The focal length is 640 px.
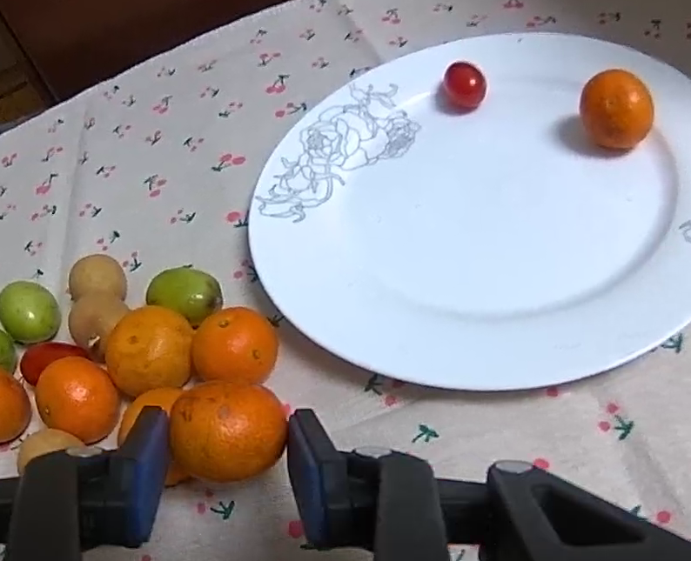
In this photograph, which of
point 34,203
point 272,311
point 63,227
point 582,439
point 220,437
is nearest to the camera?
point 220,437

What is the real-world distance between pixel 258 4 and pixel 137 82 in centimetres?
11.3

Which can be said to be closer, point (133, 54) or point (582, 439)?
point (582, 439)

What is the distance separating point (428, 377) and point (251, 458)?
0.07m

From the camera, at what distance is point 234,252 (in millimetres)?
277

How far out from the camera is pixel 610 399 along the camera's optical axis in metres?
0.19

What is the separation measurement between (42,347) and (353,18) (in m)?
0.27

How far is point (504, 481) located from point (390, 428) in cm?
10.8

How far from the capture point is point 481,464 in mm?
181

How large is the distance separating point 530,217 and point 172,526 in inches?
6.62

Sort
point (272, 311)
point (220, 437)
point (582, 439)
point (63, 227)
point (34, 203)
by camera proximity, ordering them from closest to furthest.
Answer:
1. point (220, 437)
2. point (582, 439)
3. point (272, 311)
4. point (63, 227)
5. point (34, 203)

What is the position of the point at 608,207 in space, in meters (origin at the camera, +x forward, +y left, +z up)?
(0.231, -0.101, 0.027)

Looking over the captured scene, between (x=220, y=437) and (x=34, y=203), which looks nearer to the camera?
(x=220, y=437)

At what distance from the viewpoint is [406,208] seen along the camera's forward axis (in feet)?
0.85

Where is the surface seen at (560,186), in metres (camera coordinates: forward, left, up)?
(0.246, -0.086, 0.036)

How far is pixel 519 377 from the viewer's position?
0.19 meters

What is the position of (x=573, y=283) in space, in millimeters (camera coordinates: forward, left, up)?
(213, -79, -1)

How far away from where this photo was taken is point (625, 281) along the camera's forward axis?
0.669ft

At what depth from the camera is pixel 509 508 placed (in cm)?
8.3

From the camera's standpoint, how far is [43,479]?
0.263ft

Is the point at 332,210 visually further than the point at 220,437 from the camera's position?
Yes

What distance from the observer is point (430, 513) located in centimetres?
8.2

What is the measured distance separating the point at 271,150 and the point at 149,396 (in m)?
0.15
